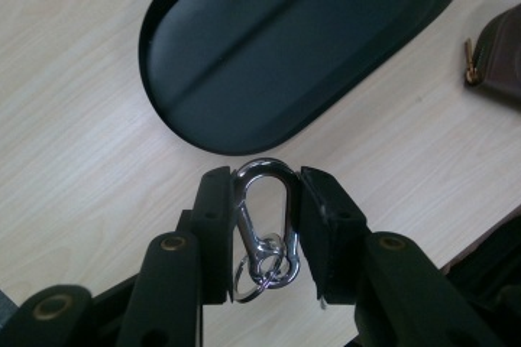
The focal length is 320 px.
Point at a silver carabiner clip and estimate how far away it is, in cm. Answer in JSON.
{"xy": [275, 247], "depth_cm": 12.2}
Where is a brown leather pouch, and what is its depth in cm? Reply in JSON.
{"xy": [505, 60], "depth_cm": 26.3}
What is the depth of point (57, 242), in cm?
27.8
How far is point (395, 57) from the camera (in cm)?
28.1
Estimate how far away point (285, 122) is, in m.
0.28
